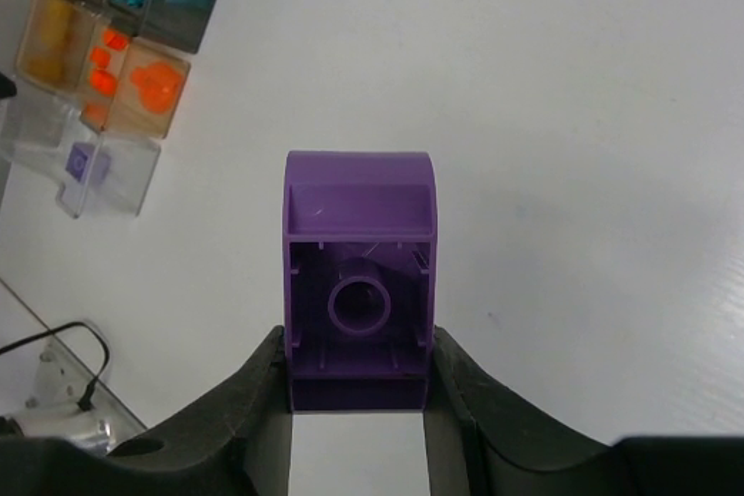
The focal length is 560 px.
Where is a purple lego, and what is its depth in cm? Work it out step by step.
Location: (358, 233)
Endpoints: (360, 153), (360, 409)
Apparent size = 409 - 153 = 256 px
Physical size ≈ 5.9 cm
Depth = focal length × physical size / apparent size = 560 × 5.9 / 256 = 12.9 cm
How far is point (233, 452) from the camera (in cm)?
7.3
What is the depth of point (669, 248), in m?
0.304
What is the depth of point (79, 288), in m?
0.580
